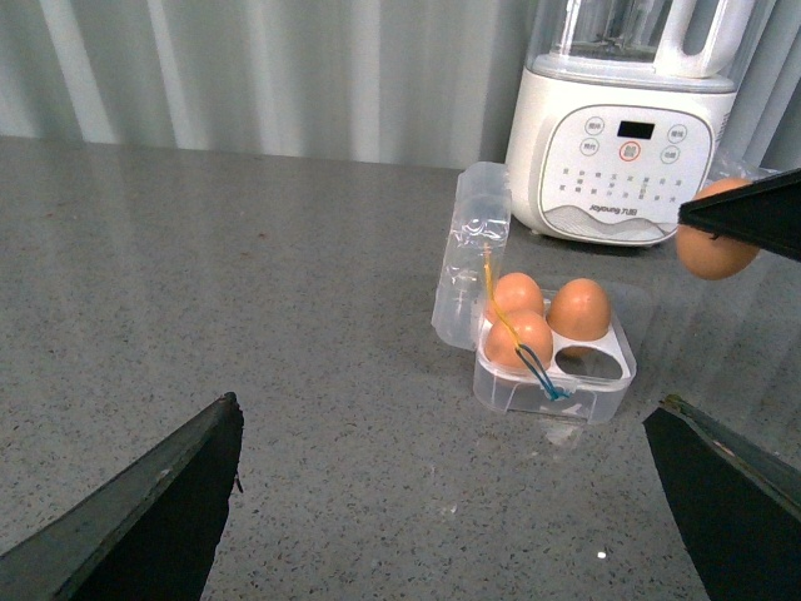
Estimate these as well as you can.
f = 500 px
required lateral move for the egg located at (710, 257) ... Right.
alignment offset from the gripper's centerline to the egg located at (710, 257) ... 5.1 in to the right / 0.9 in down.
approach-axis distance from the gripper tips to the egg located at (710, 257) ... 4.9 in.
